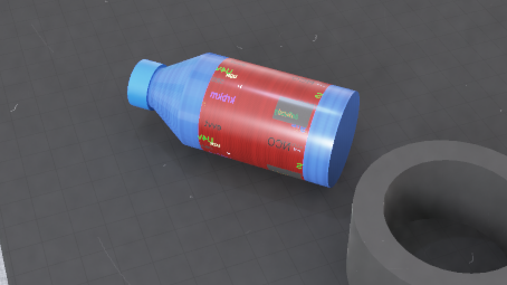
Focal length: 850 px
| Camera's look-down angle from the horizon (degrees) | 44 |
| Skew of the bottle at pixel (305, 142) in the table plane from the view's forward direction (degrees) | 67 |
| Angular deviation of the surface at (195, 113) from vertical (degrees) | 27 |
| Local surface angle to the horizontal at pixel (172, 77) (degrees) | 39 |
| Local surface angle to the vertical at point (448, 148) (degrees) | 90 |
